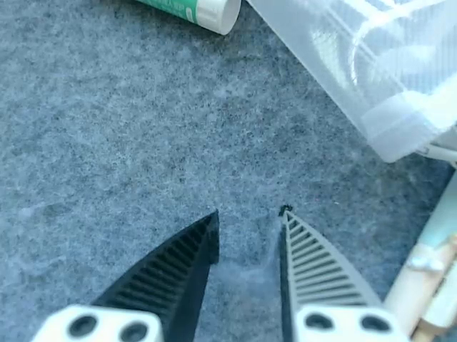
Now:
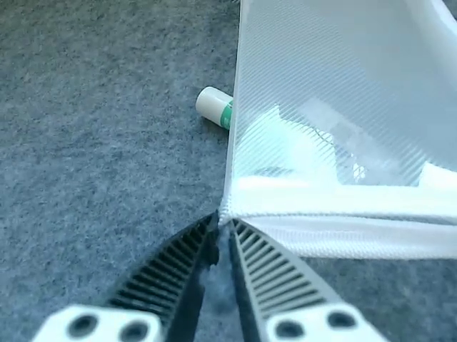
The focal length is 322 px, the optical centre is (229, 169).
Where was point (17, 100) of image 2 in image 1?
out of view
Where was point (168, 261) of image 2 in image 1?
on the gripper
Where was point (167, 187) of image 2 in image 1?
[34, 90]
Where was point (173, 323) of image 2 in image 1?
on the gripper
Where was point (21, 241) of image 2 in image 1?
out of view
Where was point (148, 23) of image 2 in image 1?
out of view
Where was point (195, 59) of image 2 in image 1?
out of view
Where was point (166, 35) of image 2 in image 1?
out of view
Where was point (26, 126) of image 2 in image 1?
out of view
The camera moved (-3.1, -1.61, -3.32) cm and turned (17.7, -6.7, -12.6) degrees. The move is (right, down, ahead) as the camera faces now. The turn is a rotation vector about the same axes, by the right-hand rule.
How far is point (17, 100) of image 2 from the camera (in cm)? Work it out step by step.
Match in image 1: out of view, so can't triangulate
Estimated depth ≈ 27.2 cm
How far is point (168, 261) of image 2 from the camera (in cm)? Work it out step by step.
Match in image 1: it moves with the camera, so can't triangulate
Estimated depth ≈ 10.0 cm
